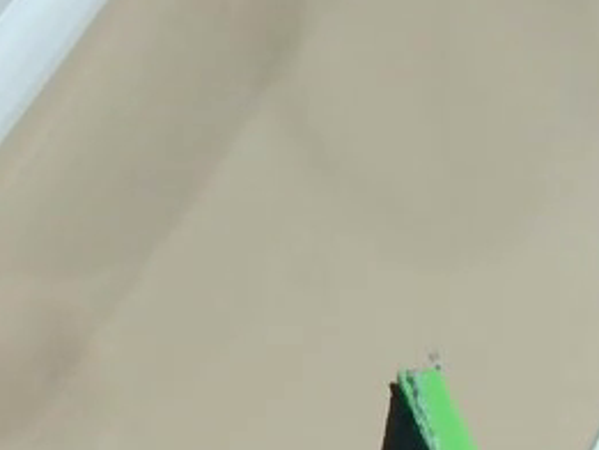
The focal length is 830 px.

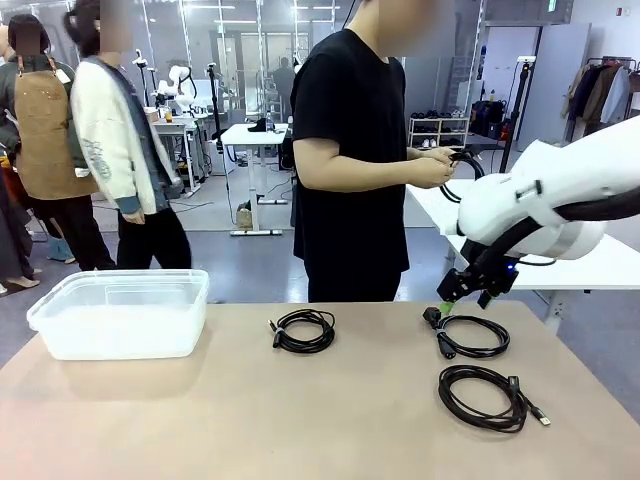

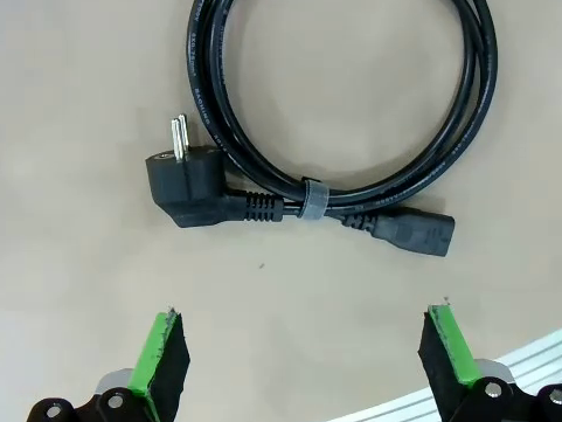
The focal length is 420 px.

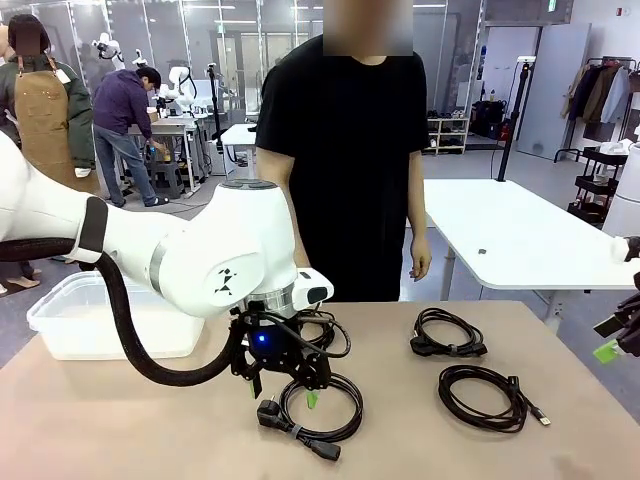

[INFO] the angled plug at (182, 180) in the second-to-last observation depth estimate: 19 cm
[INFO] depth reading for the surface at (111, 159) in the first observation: 46 cm
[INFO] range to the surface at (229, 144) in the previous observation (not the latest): 20 cm
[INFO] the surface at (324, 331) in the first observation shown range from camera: 44 cm
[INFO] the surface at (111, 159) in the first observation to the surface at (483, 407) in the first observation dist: 25 cm
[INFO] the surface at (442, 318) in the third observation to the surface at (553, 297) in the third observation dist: 20 cm
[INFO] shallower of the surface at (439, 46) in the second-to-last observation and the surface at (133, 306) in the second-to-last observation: The surface at (439, 46) in the second-to-last observation
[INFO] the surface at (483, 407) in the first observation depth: 44 cm
